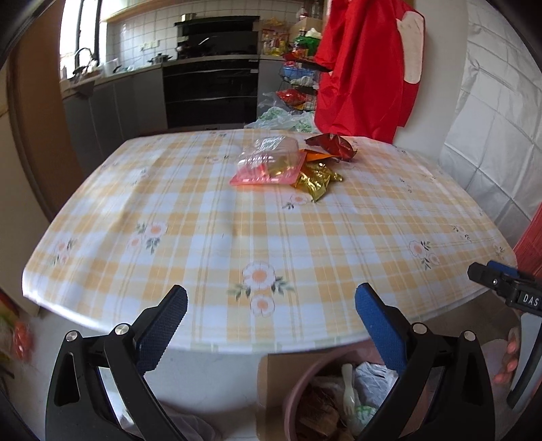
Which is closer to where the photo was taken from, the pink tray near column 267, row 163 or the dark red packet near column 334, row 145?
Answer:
pink tray
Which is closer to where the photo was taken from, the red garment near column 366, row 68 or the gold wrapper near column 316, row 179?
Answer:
gold wrapper
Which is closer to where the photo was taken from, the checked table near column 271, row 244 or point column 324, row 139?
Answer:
checked table near column 271, row 244
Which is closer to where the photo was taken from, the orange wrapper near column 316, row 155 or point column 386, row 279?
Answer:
point column 386, row 279
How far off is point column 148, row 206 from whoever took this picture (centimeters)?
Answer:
31.9
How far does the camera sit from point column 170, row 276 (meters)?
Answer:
0.231
